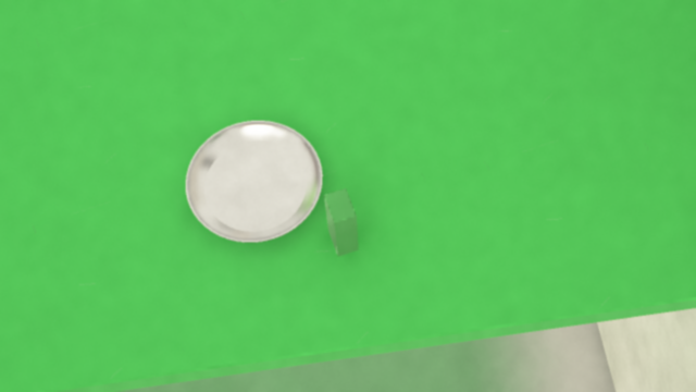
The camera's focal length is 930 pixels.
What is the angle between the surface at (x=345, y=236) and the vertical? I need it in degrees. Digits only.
0

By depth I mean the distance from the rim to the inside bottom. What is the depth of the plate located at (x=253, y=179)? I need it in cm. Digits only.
1.2

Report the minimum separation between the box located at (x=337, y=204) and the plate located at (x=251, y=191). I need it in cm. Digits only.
2.0

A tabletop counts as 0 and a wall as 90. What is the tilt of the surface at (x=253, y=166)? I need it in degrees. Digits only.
0

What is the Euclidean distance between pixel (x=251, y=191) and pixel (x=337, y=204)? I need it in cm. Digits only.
12.4

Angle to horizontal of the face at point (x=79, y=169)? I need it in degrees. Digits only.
0

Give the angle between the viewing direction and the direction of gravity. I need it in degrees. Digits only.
27

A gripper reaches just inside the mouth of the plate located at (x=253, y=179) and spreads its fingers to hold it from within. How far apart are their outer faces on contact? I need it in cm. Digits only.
12.9

